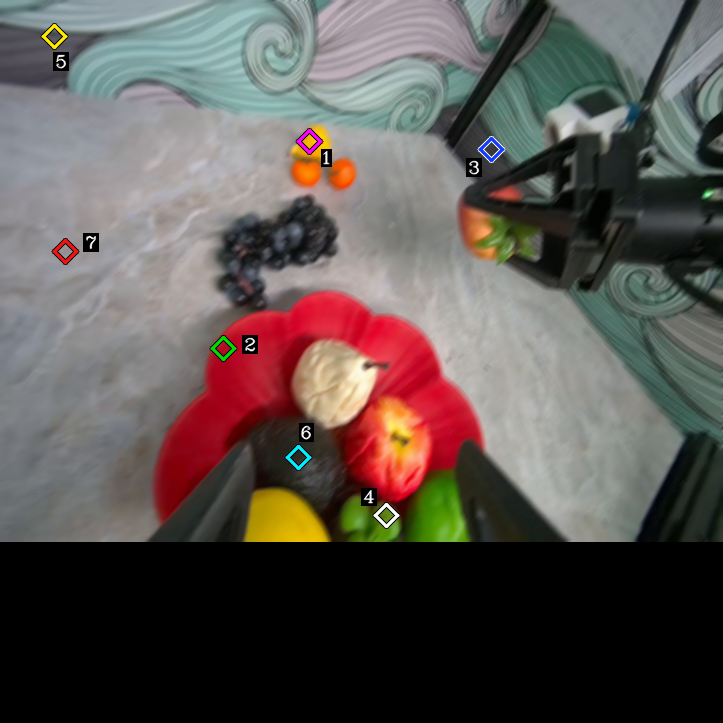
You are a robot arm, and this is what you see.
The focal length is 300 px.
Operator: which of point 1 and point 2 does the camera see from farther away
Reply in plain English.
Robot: I'd go with point 1.
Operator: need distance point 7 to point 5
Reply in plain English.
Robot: About 27.8cm apart.
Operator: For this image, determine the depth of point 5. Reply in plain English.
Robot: It's 36.1cm away.
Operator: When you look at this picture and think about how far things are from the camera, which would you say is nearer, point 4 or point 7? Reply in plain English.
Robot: It's point 4.
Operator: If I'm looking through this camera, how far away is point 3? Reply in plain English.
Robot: It's 74.2cm away.
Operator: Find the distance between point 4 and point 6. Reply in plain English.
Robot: Straight line: 7.0cm.
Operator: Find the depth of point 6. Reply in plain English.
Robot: Approximately 20.7cm.
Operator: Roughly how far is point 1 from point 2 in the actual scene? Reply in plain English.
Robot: roughly 33.0cm
